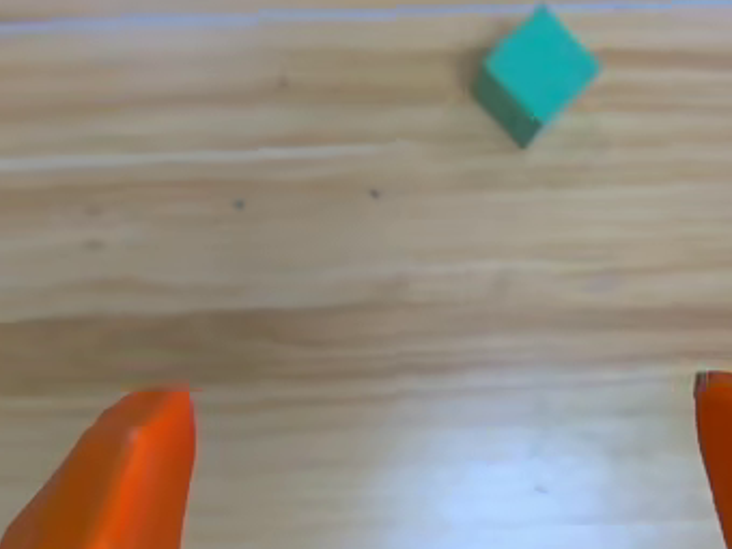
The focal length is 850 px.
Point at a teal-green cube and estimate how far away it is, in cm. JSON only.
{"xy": [537, 67], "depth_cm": 37.8}
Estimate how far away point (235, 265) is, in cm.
41.1
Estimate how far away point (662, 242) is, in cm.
42.0
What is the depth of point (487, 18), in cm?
41.9
